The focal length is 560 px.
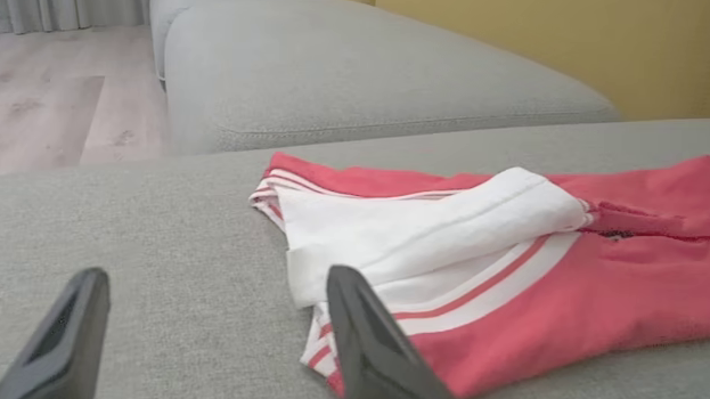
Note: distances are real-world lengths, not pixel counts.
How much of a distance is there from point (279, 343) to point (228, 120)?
0.475 metres

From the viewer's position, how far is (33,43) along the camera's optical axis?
281.8 cm

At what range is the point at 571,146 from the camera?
492 millimetres

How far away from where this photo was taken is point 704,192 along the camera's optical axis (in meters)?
0.369

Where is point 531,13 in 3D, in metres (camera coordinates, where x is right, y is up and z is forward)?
(0.283, 0.308, 1.040)

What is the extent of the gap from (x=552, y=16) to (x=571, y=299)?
833mm

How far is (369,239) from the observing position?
274mm

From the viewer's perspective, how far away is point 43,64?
2.408 m

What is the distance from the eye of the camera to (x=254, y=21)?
1.130m

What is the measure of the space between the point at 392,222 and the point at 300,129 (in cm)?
39.5

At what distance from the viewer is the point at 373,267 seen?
0.862ft

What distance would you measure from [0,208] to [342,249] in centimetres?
24.2

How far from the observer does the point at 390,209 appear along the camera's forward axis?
29.4 centimetres

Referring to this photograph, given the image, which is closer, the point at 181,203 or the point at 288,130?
the point at 181,203

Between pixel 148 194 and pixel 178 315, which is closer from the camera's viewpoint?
pixel 178 315

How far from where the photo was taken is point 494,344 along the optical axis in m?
0.238

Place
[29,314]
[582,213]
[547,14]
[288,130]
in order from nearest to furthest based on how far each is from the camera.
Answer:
[29,314] < [582,213] < [288,130] < [547,14]

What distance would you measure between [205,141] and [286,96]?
116 millimetres

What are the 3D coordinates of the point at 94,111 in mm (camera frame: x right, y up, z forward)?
(-880, 312, 1783)

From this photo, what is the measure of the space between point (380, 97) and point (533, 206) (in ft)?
1.535

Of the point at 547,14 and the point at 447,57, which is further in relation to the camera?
the point at 547,14

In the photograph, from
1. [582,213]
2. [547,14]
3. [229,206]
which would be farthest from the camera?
[547,14]

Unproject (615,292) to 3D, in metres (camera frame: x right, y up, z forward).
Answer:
(0.110, -0.041, 0.269)
